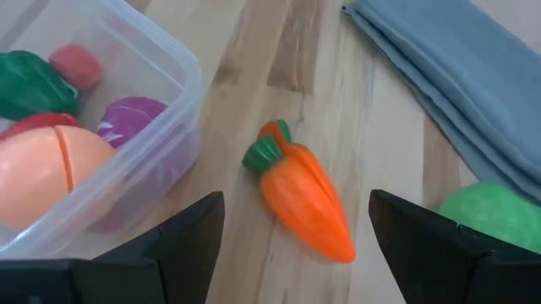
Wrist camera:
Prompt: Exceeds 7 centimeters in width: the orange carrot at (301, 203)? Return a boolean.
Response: False

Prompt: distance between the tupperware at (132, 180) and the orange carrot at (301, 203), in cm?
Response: They're about 8.8 centimeters apart.

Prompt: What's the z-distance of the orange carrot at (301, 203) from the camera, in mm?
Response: About 156 millimeters from the camera.

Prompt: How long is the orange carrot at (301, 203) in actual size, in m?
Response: About 0.089 meters.

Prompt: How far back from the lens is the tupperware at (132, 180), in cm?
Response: I'd say 12.1 centimeters.

